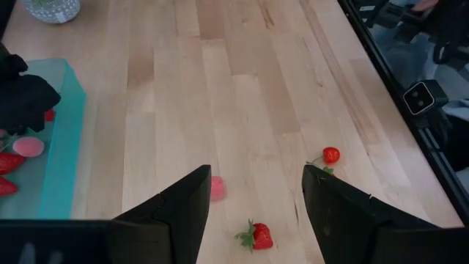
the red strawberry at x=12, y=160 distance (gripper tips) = 39.5cm
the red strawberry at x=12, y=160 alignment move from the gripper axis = left: 32.8cm and down: 9.2cm
